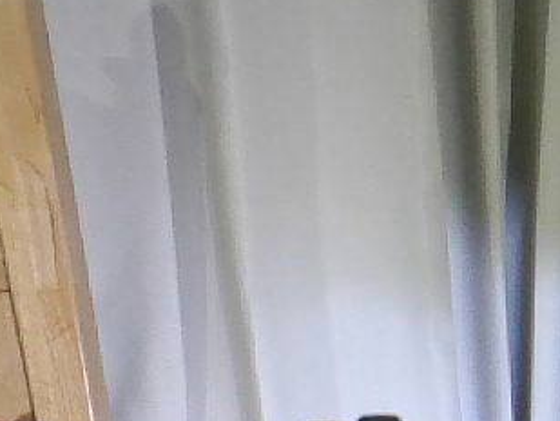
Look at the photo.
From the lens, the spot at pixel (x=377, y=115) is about 981 mm away.
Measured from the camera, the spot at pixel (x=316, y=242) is 1007 mm away.
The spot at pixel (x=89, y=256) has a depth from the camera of 1033 mm.
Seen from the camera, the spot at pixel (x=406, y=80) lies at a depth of 970 mm.
